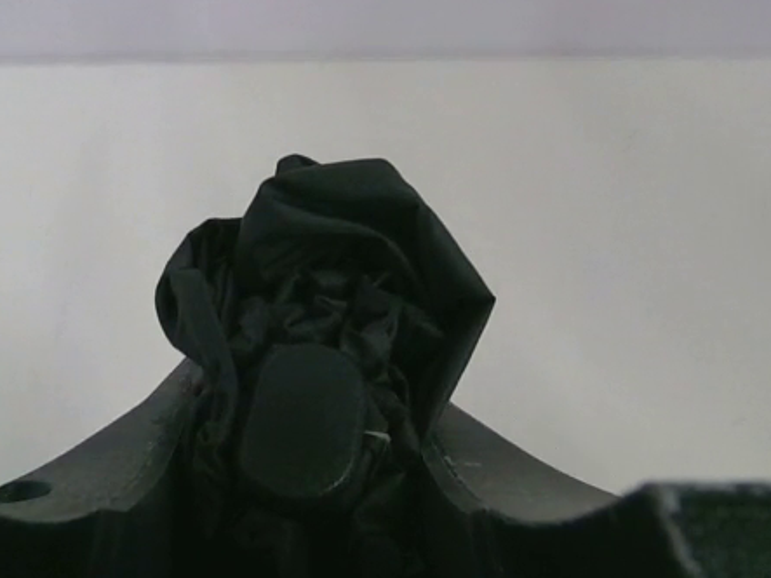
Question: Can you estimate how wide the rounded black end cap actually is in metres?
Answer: I'd say 0.015 m.

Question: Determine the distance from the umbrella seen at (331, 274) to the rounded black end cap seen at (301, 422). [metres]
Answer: Somewhere around 0.025 m.

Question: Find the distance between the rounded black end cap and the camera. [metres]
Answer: Roughly 0.088 m.

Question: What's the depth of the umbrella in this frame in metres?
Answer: It's 0.104 m away.

